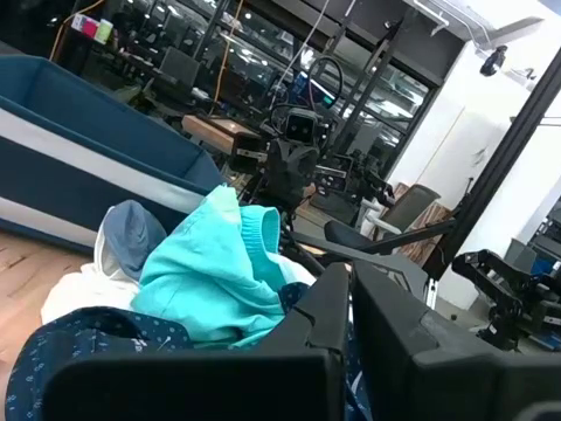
Weighing the spot at (551, 306) against the spot at (403, 222) for camera distance, the nearer is the spot at (551, 306).
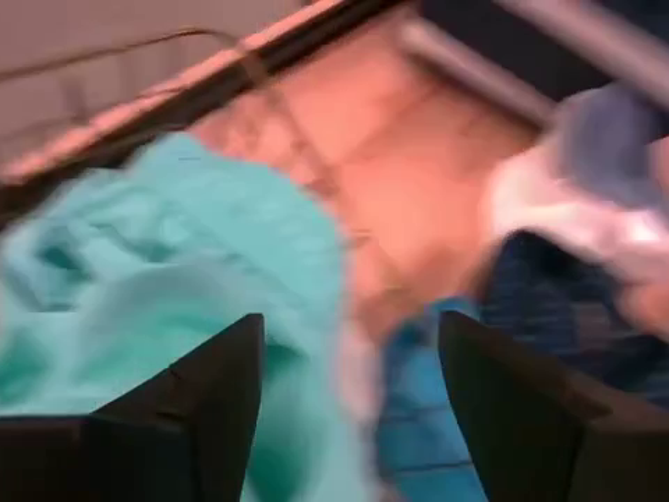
Weighing the spot at (131, 212) against the spot at (230, 92) for camera distance, the nearer is the spot at (131, 212).
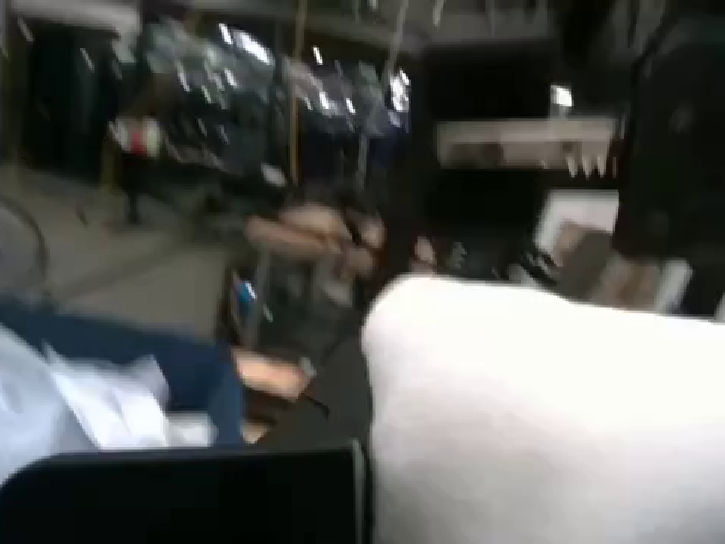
Weighing the spot at (308, 431) against the spot at (272, 381) for camera distance, the nearer is the spot at (308, 431).
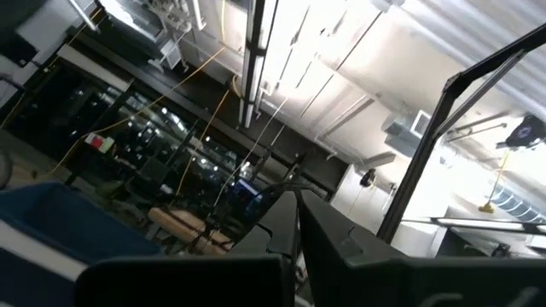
Weighing the spot at (171, 42) against the spot at (261, 61) for camera distance, the nearer is the spot at (261, 61).
